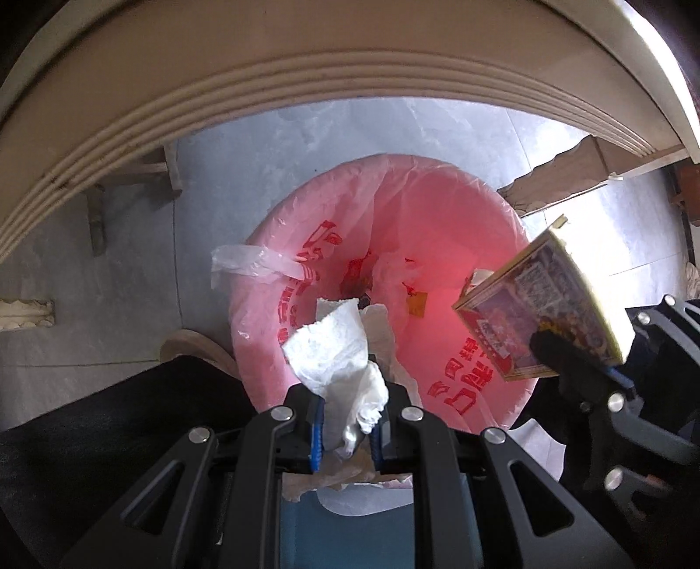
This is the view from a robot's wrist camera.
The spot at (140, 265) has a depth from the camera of 0.412 m.
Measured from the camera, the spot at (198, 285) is 0.426 m away.
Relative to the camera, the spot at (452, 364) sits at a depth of 0.291 m.
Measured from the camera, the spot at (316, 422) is 0.078 m away.
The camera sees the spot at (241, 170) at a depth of 0.432 m.
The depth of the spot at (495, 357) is 0.134 m.
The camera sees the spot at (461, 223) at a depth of 0.228 m.
